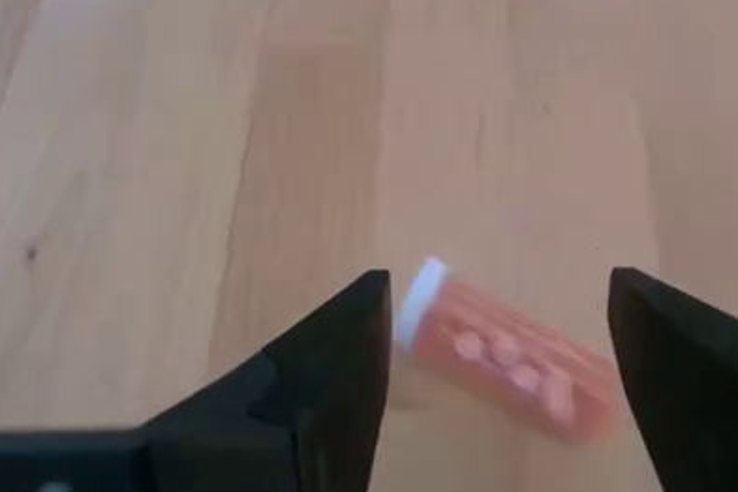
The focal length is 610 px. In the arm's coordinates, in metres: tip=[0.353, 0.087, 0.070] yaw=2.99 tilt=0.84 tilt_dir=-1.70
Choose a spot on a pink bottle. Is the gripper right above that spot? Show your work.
Pink bottle: at (494, 357)
Spot straight below the gripper: (488, 381)
Offset right in the picture: about 0.003 m
Offset up in the picture: about 0.007 m
Picture right, in the arm's axes = (cos(yaw), sin(yaw)) = (cos(2.99), sin(2.99)) = (-0.989, 0.151)
Picture up, in the arm's axes = (-sin(yaw), cos(yaw)) = (-0.151, -0.989)
Move = offset right * picture right + offset up * picture up = 0.003 * (-0.989, 0.151) + 0.007 * (-0.151, -0.989) = (-0.004, -0.006) m
Target = tip + move = (0.353, 0.087) + (-0.004, -0.006) = (0.349, 0.081) m
Length of the move = sqrt((-0.004)^2 + (-0.006)^2) = 0.007 m
Lined up (within 0.02 m)? 0.007 < 0.02, so yes
